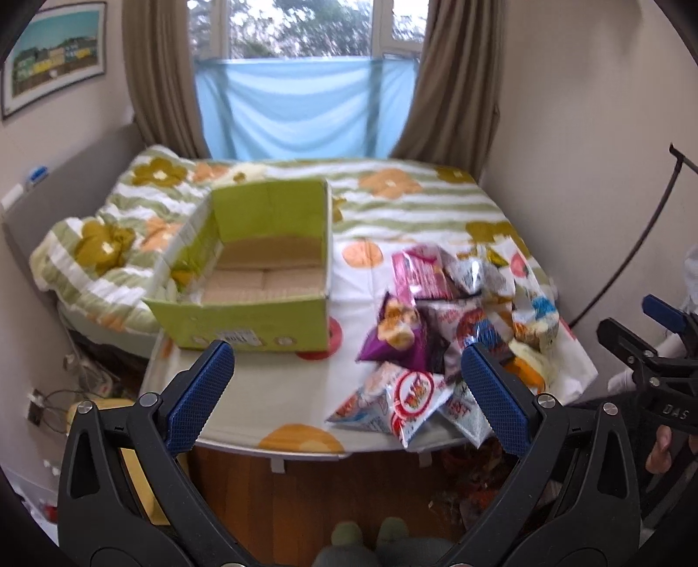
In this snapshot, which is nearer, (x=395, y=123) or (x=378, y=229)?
(x=378, y=229)

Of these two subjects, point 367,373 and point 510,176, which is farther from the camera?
point 510,176

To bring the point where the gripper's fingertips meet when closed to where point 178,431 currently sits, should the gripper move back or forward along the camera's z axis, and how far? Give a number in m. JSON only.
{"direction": "back", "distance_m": 0.071}

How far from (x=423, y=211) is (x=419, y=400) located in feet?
2.939

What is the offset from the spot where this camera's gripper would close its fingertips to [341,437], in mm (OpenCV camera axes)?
(-7, 168, 145)

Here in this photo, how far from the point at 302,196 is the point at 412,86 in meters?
1.326

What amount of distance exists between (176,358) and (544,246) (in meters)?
1.279

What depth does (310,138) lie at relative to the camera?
152.5 cm

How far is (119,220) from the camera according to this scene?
2.584 ft

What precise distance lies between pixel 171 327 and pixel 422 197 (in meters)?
1.056

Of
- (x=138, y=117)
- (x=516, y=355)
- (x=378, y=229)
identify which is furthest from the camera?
(x=138, y=117)

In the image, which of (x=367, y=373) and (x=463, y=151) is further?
(x=463, y=151)

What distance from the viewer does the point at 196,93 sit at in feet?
3.746

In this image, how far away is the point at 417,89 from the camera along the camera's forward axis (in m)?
1.154

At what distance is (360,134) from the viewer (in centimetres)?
153.1

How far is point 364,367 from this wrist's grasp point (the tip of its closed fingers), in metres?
0.252

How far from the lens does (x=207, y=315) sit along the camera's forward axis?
11.17 inches

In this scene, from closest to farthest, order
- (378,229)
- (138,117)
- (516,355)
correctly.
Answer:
(516,355), (378,229), (138,117)

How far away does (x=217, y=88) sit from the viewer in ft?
4.011

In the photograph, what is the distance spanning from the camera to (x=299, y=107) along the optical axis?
54.30 inches

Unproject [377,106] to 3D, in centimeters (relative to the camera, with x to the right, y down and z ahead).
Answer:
(17.7, -97.0, 140.6)

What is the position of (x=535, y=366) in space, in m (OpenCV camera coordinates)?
(0.257, 0.135, 0.285)

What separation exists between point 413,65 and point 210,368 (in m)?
1.734

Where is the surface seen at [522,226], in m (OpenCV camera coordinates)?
(0.834, -0.199, 1.081)

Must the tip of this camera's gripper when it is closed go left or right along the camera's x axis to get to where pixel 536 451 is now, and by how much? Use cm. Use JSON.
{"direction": "right", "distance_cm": 4.9}

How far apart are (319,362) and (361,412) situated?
0.118 metres

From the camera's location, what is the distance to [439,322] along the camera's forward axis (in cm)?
31.5
